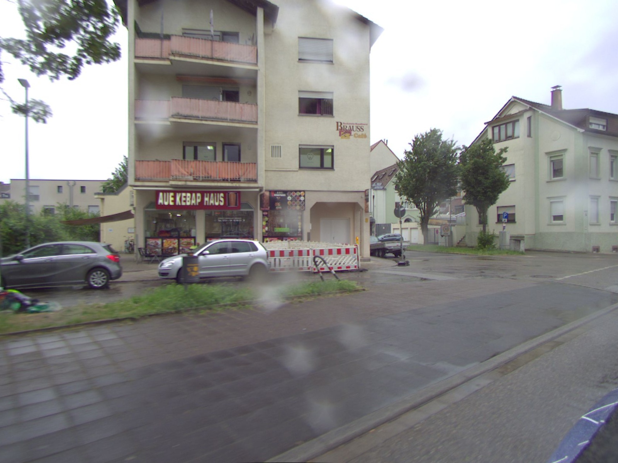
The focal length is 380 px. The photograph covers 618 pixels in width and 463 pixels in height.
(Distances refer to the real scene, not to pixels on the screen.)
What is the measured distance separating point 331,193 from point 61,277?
13.3 m

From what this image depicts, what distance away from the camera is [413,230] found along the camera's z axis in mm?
50759

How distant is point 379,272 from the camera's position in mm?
15094

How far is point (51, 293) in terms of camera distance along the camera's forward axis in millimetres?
10053

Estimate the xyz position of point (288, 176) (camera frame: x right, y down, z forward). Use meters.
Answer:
(-1.12, -2.78, 20.06)

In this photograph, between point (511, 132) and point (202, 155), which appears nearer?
point (202, 155)

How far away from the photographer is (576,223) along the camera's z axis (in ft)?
99.8

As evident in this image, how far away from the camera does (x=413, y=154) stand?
40716 millimetres

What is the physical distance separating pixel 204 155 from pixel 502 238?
23160 mm

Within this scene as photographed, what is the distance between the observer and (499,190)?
28.8 meters

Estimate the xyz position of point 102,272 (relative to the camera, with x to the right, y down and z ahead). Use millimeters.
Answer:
(-6283, 1210, 11334)

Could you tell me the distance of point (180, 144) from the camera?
62.2ft

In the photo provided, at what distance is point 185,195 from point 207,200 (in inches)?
43.8

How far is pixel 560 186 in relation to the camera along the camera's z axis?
31.4m

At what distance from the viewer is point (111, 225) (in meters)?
26.3

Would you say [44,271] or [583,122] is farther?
[583,122]

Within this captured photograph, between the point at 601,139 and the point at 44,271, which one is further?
the point at 601,139

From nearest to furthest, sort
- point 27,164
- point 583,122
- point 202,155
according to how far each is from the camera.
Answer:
point 27,164
point 202,155
point 583,122

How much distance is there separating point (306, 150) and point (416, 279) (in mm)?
13578

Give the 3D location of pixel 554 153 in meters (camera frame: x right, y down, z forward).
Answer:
(19.47, -6.01, 31.78)

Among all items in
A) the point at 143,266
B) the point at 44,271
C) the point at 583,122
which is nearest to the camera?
the point at 44,271

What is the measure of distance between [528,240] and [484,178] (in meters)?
7.51

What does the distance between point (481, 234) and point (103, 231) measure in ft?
92.9
